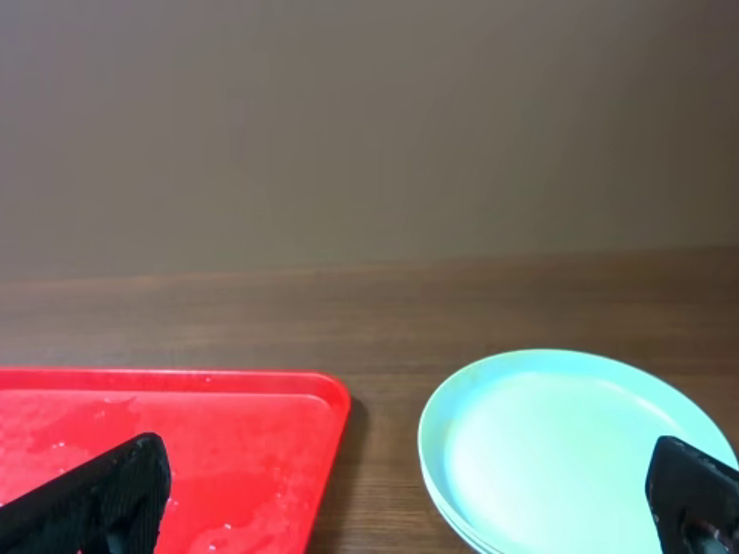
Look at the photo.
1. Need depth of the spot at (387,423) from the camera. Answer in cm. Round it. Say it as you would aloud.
thirty-seven centimetres
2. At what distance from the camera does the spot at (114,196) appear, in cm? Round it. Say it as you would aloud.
sixty-four centimetres
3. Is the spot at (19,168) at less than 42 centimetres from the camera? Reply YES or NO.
NO
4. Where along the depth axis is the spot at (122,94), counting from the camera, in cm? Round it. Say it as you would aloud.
fifty-eight centimetres
